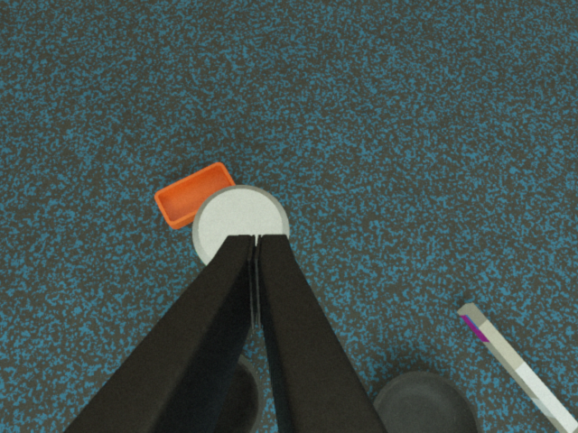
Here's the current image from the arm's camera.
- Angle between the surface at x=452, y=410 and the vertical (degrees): 52 deg
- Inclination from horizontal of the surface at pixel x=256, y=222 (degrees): 0 deg
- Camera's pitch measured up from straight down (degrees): 18 deg
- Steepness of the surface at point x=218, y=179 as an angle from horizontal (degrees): 0 deg
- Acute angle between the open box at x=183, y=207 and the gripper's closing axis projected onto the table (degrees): 29 deg
